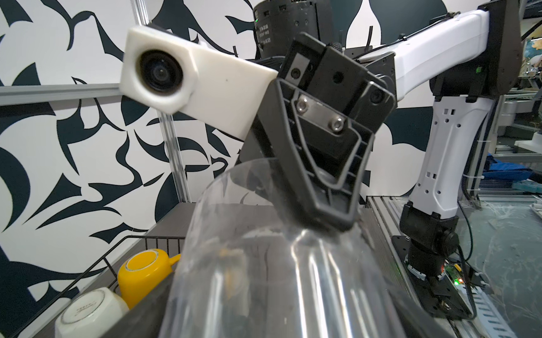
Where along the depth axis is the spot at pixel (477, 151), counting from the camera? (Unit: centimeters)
60.4 cm
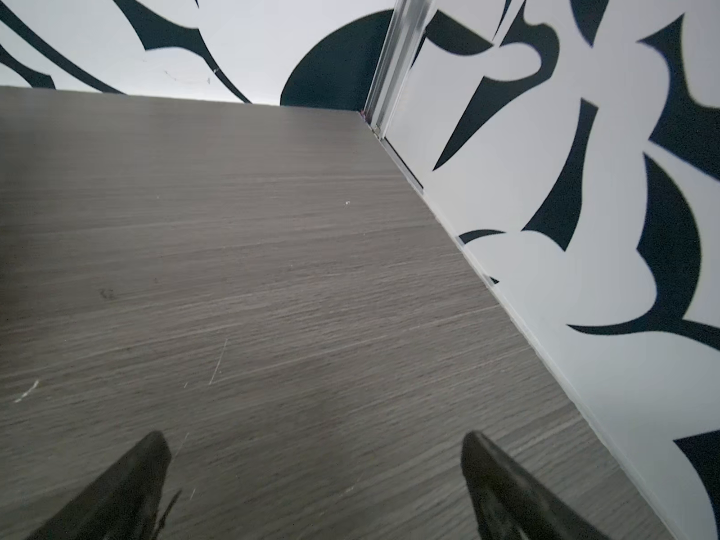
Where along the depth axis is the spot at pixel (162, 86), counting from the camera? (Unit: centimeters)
34.7 cm
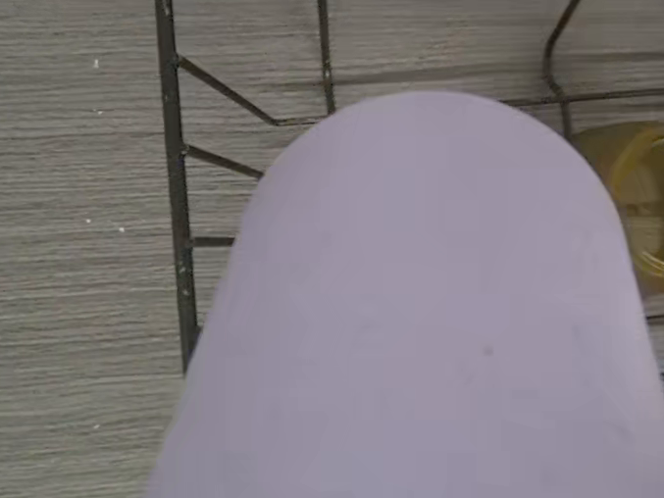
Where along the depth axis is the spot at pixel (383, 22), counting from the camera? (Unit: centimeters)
32.2 cm
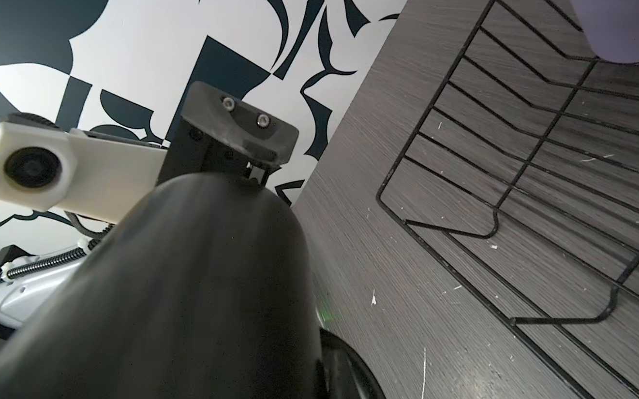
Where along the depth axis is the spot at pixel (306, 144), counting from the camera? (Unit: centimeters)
75.3 cm
